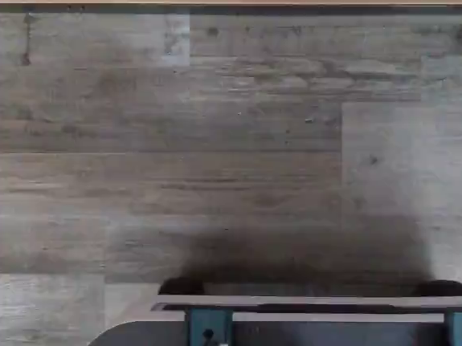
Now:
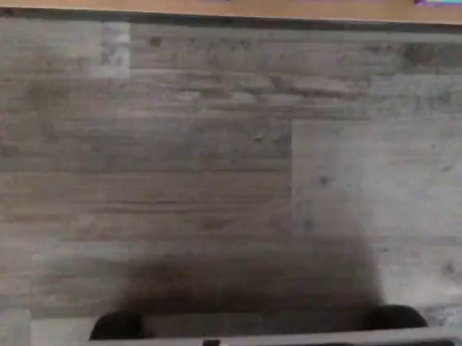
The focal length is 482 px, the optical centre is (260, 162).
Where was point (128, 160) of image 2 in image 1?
[190, 141]
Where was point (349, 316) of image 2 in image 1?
[399, 292]
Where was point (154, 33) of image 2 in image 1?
[212, 23]
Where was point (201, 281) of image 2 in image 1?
[256, 254]
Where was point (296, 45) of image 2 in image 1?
[347, 29]
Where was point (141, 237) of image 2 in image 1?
[201, 212]
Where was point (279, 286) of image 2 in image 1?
[329, 261]
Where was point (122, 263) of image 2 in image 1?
[184, 236]
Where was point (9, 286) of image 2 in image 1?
[86, 255]
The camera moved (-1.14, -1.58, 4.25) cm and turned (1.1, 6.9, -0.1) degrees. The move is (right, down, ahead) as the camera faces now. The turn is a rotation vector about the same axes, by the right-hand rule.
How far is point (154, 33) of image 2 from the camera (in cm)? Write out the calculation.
Match in image 1: (212, 23)
Lens distortion: small
With the camera's turn undone = (212, 23) rotated by (-1.1, -6.9, 0.1) degrees = (153, 30)
Disparity in y = 30 - 33 = -3 px, too small to triangulate
Depth ≈ 73.7 cm
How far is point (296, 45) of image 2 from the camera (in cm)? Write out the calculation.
Match in image 1: (347, 29)
Lens distortion: small
With the camera's turn undone = (347, 29) rotated by (-1.1, -6.9, 0.1) degrees = (288, 41)
Disparity in x = 288 - 296 = -8 px, too small to triangulate
Depth ≈ 75.9 cm
